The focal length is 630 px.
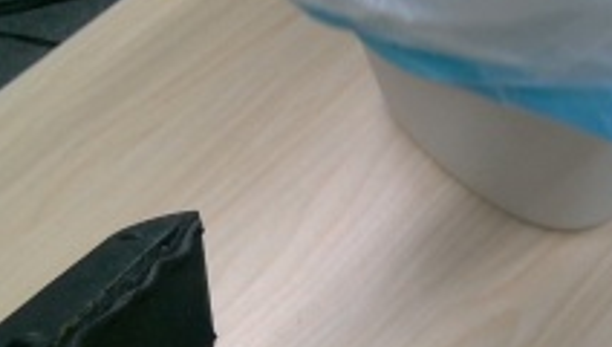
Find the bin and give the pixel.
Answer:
(535, 160)

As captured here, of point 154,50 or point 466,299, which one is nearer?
point 466,299

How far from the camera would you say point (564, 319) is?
29.9cm

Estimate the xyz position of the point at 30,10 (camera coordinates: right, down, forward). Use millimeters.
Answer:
(-575, -345, 1492)

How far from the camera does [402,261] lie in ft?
1.11

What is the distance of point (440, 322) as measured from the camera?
0.32m

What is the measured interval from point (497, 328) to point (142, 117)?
0.27m

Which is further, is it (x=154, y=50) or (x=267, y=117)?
(x=154, y=50)

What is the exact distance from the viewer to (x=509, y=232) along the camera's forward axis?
0.33m

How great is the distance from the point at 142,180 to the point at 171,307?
340mm

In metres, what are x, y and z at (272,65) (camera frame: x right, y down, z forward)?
(-0.019, -0.071, 0.430)

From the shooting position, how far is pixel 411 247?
34.2 centimetres

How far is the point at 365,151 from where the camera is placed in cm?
37.8

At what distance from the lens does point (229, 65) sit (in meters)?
0.44

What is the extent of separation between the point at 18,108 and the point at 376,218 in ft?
0.89

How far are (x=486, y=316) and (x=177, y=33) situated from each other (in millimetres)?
293

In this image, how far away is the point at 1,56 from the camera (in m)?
1.45

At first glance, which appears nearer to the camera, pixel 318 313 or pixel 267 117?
pixel 318 313
